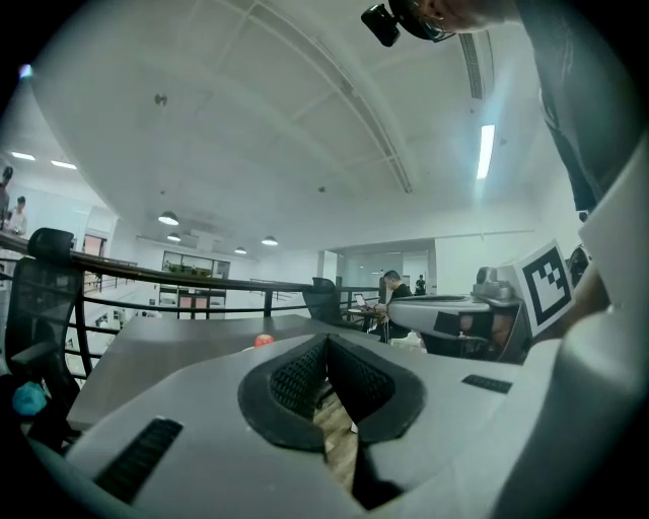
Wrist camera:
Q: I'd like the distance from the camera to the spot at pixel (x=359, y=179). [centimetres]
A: Around 355.2cm.
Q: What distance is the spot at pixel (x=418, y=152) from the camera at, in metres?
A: Around 2.365m.
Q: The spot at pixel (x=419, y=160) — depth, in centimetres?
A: Around 255.2cm.
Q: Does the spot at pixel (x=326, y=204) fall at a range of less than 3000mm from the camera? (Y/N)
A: N.
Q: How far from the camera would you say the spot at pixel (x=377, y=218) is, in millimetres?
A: Around 3934mm.
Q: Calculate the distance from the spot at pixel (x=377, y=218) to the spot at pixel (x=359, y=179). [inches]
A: Around 44.1in.
